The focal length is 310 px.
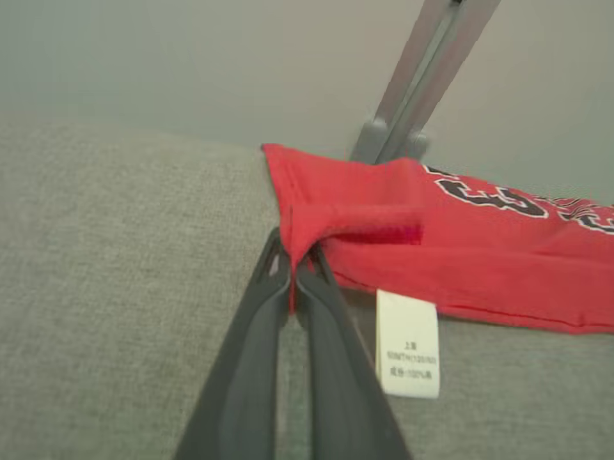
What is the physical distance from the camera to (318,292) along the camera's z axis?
0.264ft

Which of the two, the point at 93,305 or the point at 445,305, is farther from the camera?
the point at 445,305

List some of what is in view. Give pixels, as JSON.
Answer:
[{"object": "care label", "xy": [407, 344]}]

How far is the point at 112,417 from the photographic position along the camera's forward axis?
8.9 centimetres

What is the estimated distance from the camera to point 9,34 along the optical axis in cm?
36.7

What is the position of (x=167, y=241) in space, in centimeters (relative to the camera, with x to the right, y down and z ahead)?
(-6.1, 0.5, 13.4)

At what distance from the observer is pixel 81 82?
42.5cm

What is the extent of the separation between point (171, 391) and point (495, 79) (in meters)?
0.50

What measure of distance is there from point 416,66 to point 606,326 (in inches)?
14.57

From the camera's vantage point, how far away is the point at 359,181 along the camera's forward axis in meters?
0.20

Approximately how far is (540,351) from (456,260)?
0.05 meters

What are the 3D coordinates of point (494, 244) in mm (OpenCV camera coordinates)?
(102, 8, 177)

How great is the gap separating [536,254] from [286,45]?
368mm

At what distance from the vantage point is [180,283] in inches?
4.82

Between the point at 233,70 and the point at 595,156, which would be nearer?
the point at 233,70

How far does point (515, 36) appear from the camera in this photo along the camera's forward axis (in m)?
0.38

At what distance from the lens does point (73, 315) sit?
0.10 m

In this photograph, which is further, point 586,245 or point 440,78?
point 440,78
